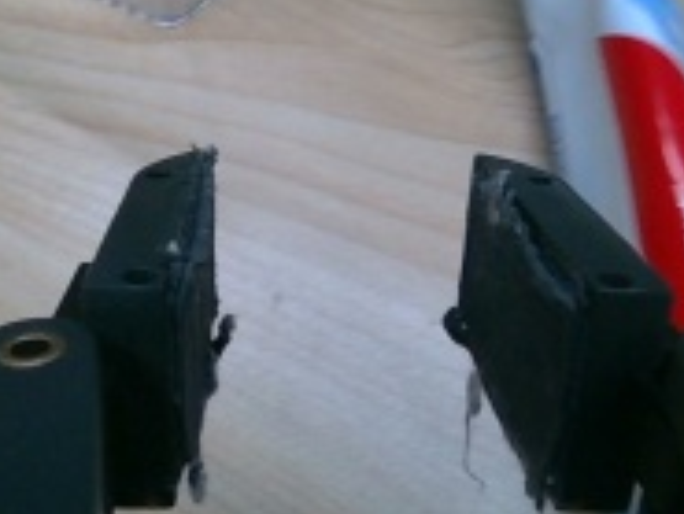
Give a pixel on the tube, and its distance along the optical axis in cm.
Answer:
(637, 97), 15.6 cm

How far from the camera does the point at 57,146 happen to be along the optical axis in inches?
7.50

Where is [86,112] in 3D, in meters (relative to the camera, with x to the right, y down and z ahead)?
(-0.065, -0.036, 0.197)

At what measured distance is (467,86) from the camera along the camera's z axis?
0.678 feet

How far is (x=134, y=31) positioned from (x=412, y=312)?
4.29 inches

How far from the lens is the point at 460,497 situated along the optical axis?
0.505ft

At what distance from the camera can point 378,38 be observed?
0.214 m

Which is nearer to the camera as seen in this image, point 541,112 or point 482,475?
point 482,475

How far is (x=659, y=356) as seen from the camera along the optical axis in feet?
0.251

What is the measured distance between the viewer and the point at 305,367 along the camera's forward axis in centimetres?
16.5

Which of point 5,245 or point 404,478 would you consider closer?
point 404,478

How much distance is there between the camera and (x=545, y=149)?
0.197m

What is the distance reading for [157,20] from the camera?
0.213m

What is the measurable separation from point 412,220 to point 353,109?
0.036 m

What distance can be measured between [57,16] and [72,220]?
0.230ft

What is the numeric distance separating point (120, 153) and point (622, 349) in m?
0.143

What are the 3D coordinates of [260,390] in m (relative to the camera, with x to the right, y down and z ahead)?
(-0.017, 0.026, 0.162)

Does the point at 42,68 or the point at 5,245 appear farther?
the point at 42,68
